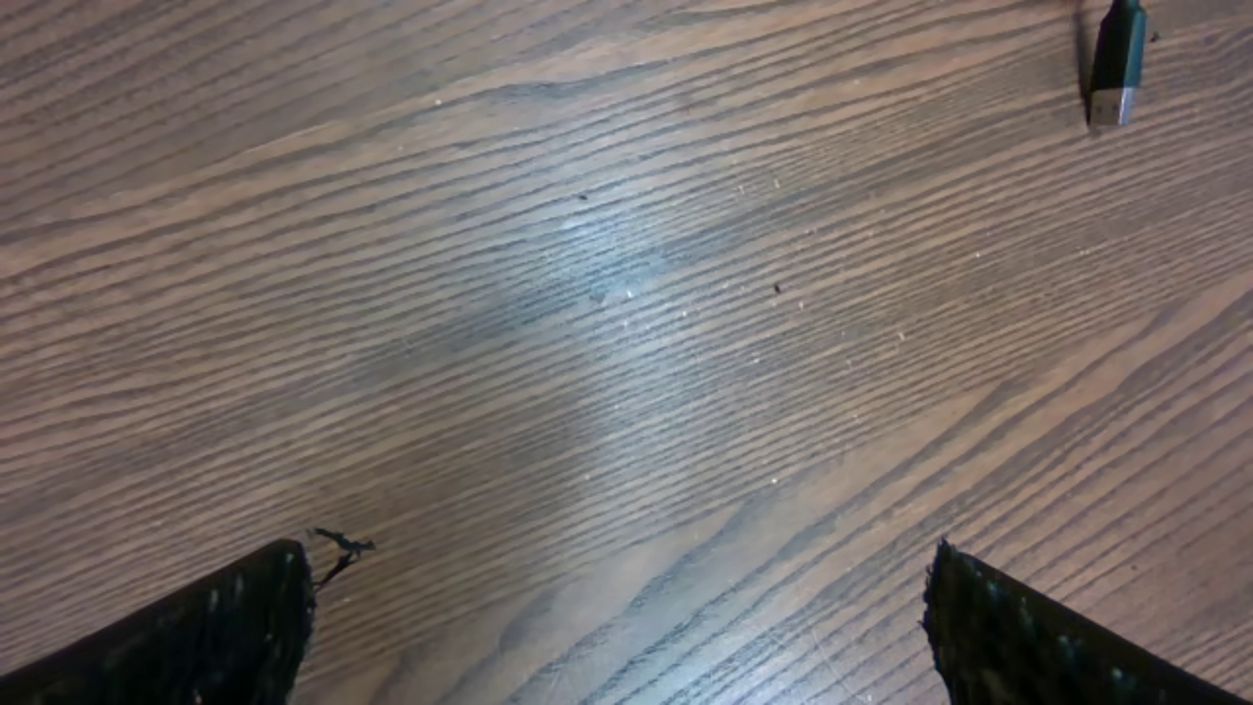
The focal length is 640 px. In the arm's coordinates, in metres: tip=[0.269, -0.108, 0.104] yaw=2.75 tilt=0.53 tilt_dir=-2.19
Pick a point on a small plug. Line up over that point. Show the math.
Small plug: pixel (1107, 89)
Going straight down, the gripper lands at: (578, 476)
Offset right in the picture ~ 0.190 m
Offset up in the picture ~ 0.139 m
Picture right, in the arm's axes = (cos(yaw), sin(yaw)) = (cos(2.75), sin(2.75)) = (-0.924, 0.382)
Picture up, in the arm's axes = (-sin(yaw), cos(yaw)) = (-0.382, -0.924)
Move = offset right * picture right + offset up * picture up = 0.190 * (-0.924, 0.382) + 0.139 * (-0.382, -0.924) = (-0.229, -0.056) m
Target = tip + move = (0.269, -0.108) + (-0.229, -0.056) = (0.040, -0.164) m
Distance to move = sqrt((-0.229)**2 + (-0.056)**2) = 0.236 m
Already lined up (within 0.02 m)? 0.236 >= 0.02, so no
